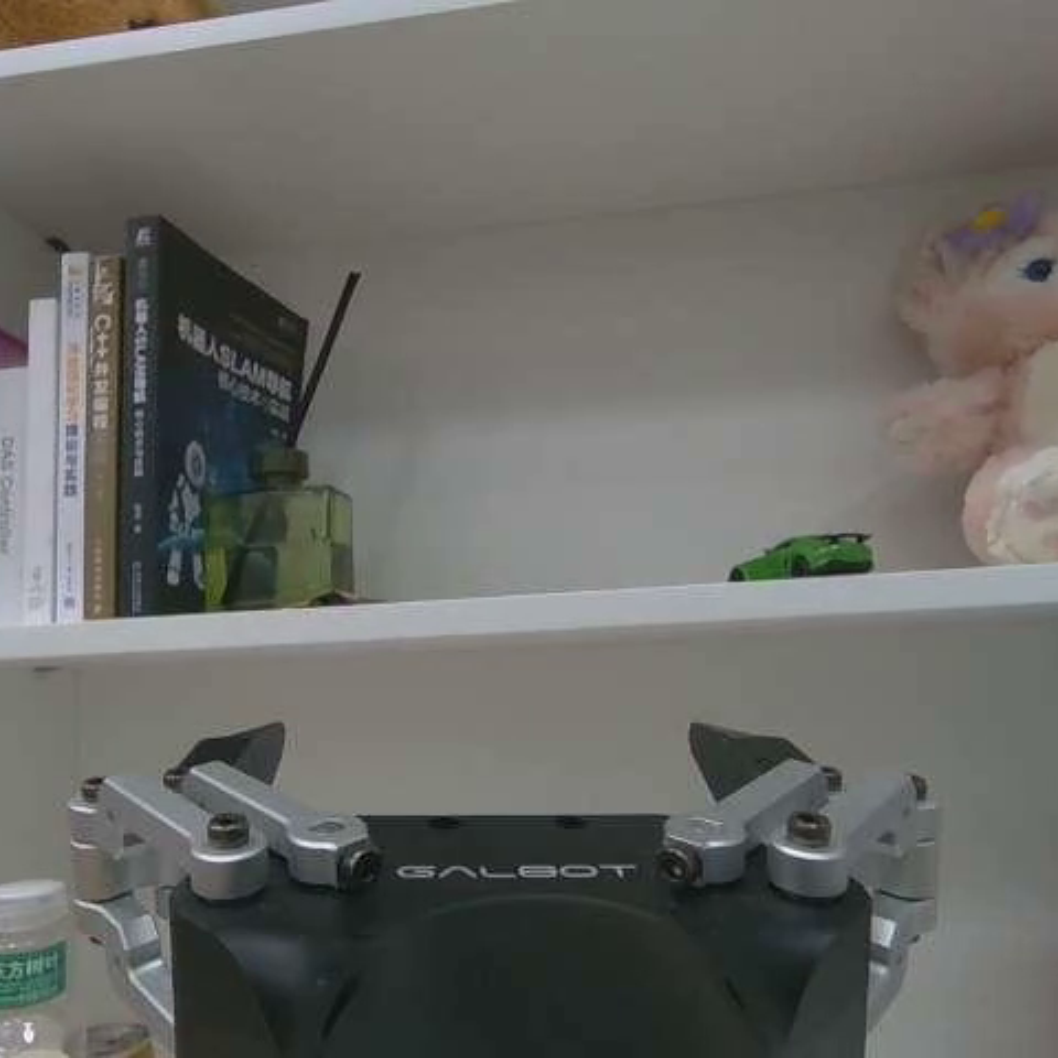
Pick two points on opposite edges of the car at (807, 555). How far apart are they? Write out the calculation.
Physical size ≈ 6.4 cm
Endpoints: (746, 560), (874, 551)
Apparent size = √((874 − 746)² + (560 − 551)²) = 128 px
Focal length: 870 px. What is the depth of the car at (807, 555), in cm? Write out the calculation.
Depth = focal length × physical size / apparent size = 870 × 6.4 / 128 = 43.5 cm
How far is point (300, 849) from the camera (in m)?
0.124
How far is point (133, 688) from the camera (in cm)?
69.2
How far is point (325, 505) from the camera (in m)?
0.556
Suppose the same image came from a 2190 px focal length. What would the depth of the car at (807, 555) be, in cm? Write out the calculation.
Depth = focal length × physical size / apparent size = 2190 × 6.4 / 128 = 109.5 cm
